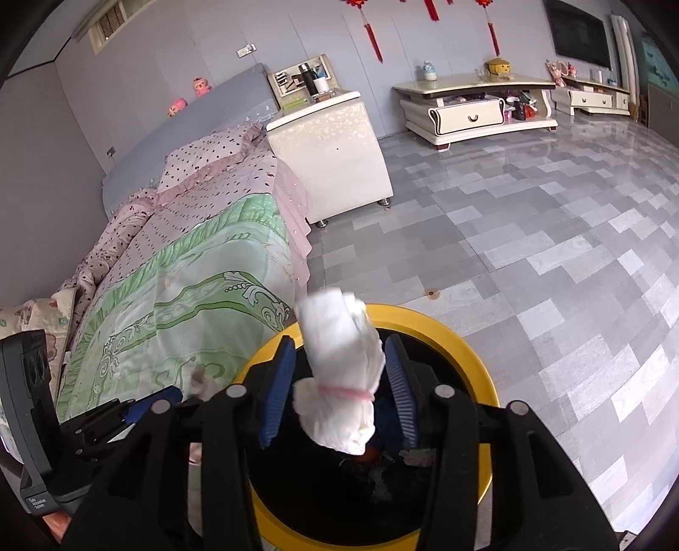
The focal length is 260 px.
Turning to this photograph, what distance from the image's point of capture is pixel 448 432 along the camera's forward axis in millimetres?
61

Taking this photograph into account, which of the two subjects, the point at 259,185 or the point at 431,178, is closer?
the point at 259,185

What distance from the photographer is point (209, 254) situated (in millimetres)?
566

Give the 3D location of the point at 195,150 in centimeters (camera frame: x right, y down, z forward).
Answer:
(-98.9, -84.9, 142.9)

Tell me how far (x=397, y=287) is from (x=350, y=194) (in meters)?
0.560

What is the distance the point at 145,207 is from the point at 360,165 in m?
1.507

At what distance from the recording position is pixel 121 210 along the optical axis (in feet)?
4.520

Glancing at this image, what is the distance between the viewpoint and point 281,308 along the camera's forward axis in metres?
0.553

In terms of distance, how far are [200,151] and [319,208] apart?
968 mm

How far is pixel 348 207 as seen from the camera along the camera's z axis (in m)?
1.294

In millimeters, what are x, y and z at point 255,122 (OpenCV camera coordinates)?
(-601, -1083, 1547)

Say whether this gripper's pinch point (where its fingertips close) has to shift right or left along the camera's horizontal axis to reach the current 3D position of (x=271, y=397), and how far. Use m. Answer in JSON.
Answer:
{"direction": "left", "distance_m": 0.026}

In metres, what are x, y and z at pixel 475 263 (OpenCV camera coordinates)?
(0.493, -0.043, 0.869)

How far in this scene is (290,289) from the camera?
0.600m

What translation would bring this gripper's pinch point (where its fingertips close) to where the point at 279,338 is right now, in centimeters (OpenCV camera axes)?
(-7.2, 3.6, 16.2)

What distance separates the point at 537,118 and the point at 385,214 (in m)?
1.740

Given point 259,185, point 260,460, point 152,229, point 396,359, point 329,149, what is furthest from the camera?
point 152,229

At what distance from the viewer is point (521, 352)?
59.2 cm

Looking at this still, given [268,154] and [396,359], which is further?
[268,154]

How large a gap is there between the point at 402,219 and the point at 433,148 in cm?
88.2

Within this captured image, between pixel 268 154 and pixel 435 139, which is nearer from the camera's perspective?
pixel 268 154

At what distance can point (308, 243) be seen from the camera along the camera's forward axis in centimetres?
96.8

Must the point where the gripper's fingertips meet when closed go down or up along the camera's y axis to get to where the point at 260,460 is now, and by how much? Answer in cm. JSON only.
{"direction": "down", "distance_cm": 17.3}

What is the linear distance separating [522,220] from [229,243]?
1.125 m

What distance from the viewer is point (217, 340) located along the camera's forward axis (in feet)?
1.203

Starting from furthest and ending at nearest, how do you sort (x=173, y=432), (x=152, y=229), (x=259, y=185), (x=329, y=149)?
(x=152, y=229) → (x=329, y=149) → (x=259, y=185) → (x=173, y=432)

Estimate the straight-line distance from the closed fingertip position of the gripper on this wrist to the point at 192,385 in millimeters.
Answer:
308
